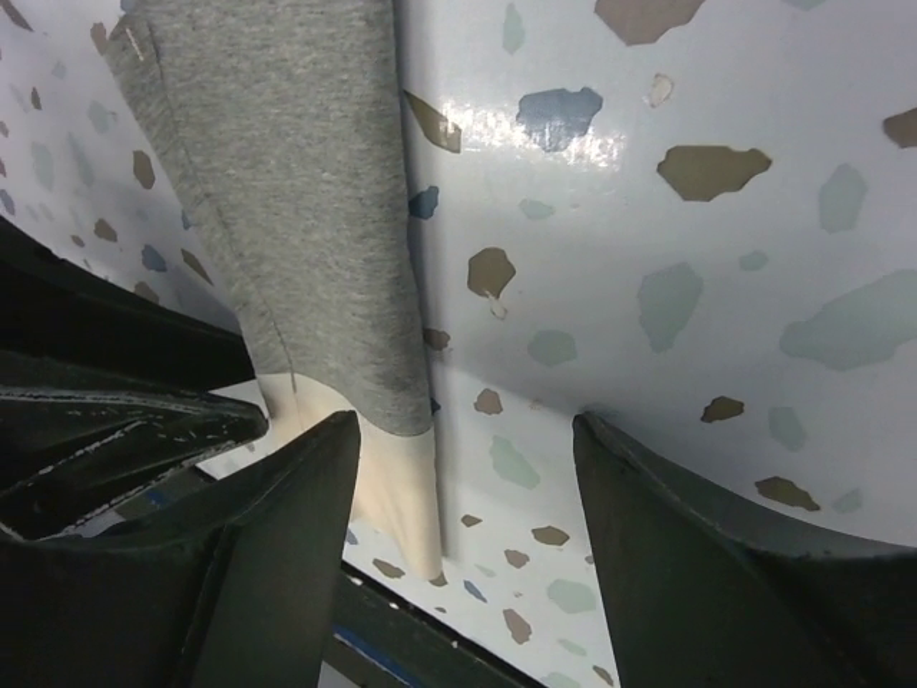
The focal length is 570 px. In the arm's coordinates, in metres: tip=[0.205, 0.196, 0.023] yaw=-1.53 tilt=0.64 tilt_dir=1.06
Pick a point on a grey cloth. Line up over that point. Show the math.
Grey cloth: pixel (262, 101)
Where the gripper would land: (497, 388)
Offset right in the picture ≈ -0.064 m
Offset up in the picture ≈ 0.074 m
Picture right, in the arm's axes = (cos(yaw), sin(yaw)) = (cos(-1.53), sin(-1.53)) = (0.041, -0.999)
Picture up, in the arm's axes = (-sin(yaw), cos(yaw)) = (0.999, 0.041)
Move = offset right × picture right + offset up × picture up = -0.064 × (0.041, -0.999) + 0.074 × (0.999, 0.041) = (0.071, 0.067) m
Target = tip + move = (0.205, 0.196) + (0.071, 0.067) = (0.276, 0.263) m
Distance to move = √(0.071² + 0.067²) = 0.098 m
Already lined up (within 0.02 m)? 0.098 ≥ 0.02, so no
